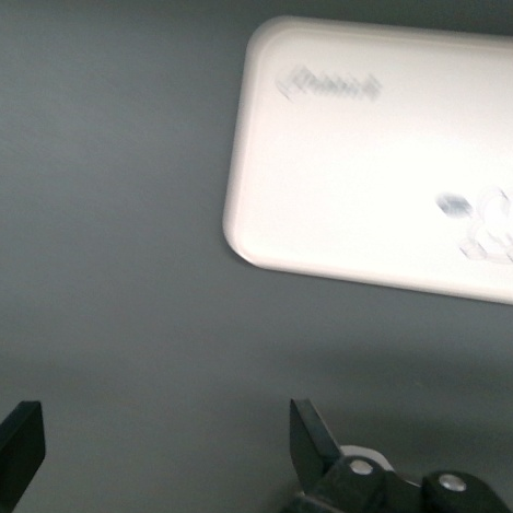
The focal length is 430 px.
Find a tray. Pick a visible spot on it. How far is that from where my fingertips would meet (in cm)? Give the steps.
Where the fingertips would meet: pixel (168, 427), depth ≈ 16.4 cm
Tray: pixel (366, 164), depth ≈ 39.3 cm
Ahead = object depth - fingertip depth = 39.3 - 16.4 = 22.9 cm
Right of the fingertips ≈ 17.0 cm
Down from the fingertips ≈ -15.8 cm
Total distance = sqrt(ahead^2 + right^2 + down^2) = sqrt(22.9^2 + 17.0^2 + (-15.8)^2) = 32.6 cm
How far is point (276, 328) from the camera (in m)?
0.413
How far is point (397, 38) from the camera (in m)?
0.380
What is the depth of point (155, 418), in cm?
43.2
